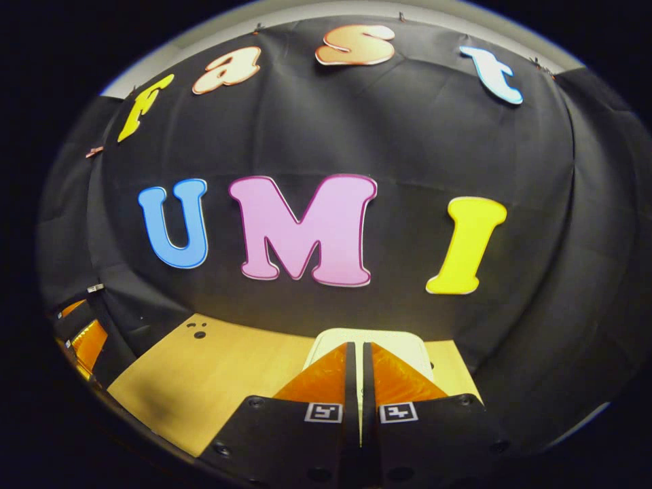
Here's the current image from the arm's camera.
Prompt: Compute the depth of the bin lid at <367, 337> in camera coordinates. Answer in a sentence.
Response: Relative to the camera, the bin lid at <367, 337> sits at a depth of 375 millimetres.

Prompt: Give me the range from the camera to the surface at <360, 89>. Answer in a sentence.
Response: Relative to the camera, the surface at <360, 89> sits at a depth of 362 millimetres.

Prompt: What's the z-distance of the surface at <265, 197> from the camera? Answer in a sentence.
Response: Measured from the camera, the surface at <265, 197> is 482 millimetres away.

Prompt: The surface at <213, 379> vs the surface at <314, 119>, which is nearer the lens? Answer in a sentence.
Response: Looking at the surface at <213, 379> and the surface at <314, 119>, what sits nearer the lens is the surface at <314, 119>.

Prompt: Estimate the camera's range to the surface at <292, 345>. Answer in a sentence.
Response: The camera is separated from the surface at <292, 345> by 698 millimetres.

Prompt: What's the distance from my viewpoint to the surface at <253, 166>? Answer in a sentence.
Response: The surface at <253, 166> lies at roughly 460 millimetres from the camera.

